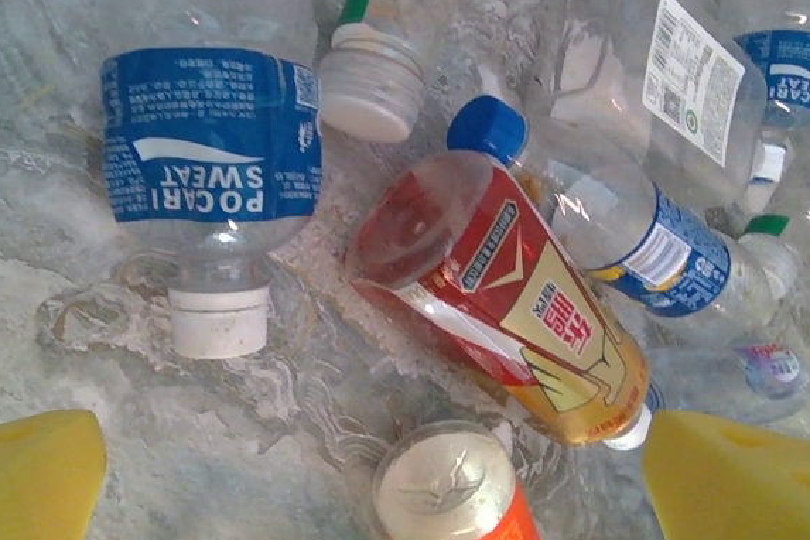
Q: Tell me the horizontal and vertical moves to align the end effector with the Pocari Sweat bottle at (211, 144). [inches] Return JSON. Count right and down as positive.
A: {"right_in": -1.7, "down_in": -1.2}
Q: how much further does the gripper need to advance to be level with the Pocari Sweat bottle at (211, 144)
[inches] Return JSON.
A: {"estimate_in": 2.9}
